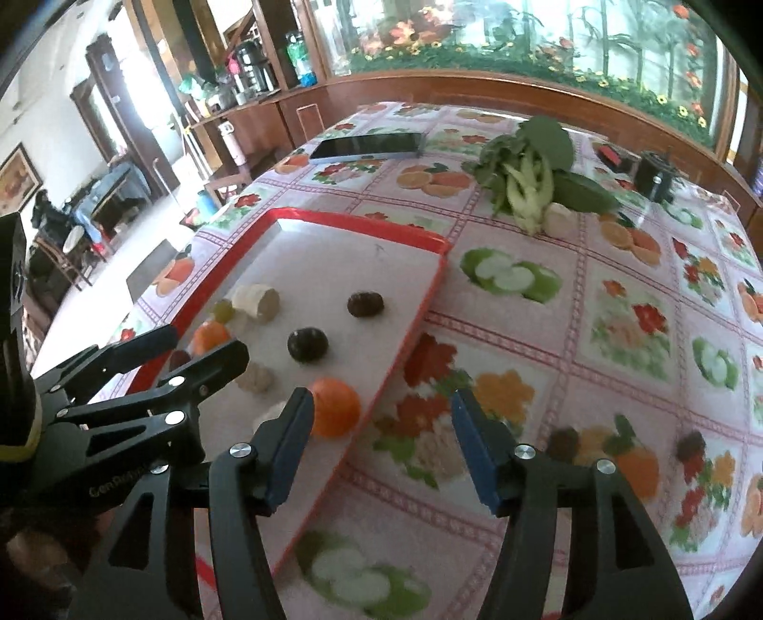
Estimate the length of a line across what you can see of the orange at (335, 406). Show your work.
True size ≈ 3.5 cm
Endpoints: (334, 377), (337, 437)
Size in pixels = sqrt((337 - 334)^2 + (437 - 377)^2) = 60 px
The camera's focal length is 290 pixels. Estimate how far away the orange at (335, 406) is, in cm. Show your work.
Distance = focal length * true size / size in pixels = 290 * 3.5 / 60 = 16.9 cm
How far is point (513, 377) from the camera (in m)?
0.176
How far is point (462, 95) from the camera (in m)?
0.852
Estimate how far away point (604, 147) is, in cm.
28.8
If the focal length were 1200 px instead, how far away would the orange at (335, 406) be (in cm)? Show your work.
Distance = focal length * true size / size in pixels = 1200 * 3.5 / 60 = 70.0 cm
